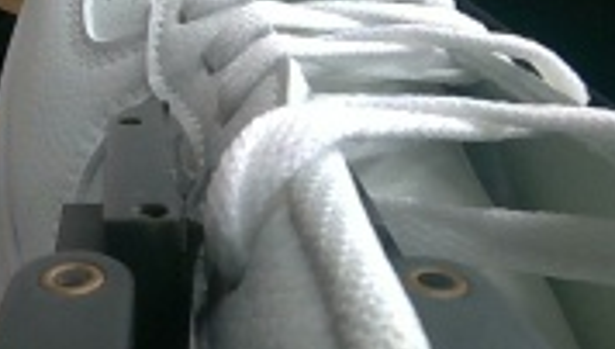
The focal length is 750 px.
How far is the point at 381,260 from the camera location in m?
0.08

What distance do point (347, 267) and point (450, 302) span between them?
0.01 meters

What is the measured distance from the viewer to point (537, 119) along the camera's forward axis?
0.12 meters

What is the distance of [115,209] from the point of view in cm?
8.7

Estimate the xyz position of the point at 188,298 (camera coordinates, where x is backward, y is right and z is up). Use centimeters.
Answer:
(-8.8, -1.4, -1.5)

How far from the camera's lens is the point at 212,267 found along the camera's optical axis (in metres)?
0.09

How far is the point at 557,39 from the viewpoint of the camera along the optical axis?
1.26 meters

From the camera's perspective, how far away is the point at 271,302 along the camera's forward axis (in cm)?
8.1

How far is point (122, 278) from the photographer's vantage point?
7.6 cm

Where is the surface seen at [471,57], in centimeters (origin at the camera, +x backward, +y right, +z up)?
(-16.1, 3.2, 2.4)

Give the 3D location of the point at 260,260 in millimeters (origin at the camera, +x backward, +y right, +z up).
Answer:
(-87, -6, -10)

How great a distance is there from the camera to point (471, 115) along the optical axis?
11.2cm

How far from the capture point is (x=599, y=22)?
4.054 ft
